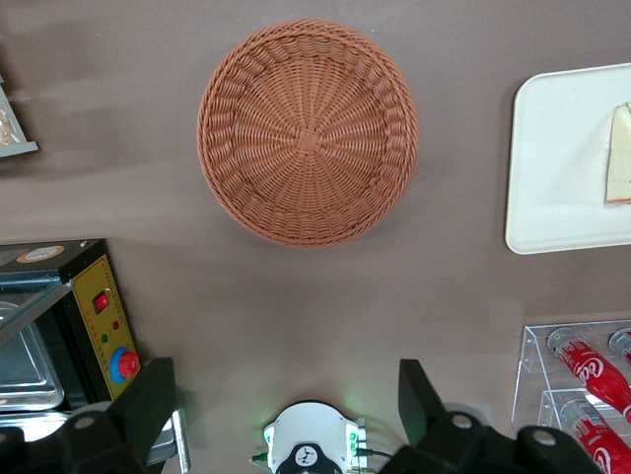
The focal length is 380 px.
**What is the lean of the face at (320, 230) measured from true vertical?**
about 37°

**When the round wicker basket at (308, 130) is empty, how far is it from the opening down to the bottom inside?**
about 4.5 centimeters

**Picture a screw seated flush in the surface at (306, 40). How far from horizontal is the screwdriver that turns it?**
about 27°

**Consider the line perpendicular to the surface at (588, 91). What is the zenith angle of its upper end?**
about 0°

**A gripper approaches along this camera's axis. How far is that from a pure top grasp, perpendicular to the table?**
about 21°

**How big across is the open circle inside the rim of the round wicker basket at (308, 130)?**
about 27.3 centimeters

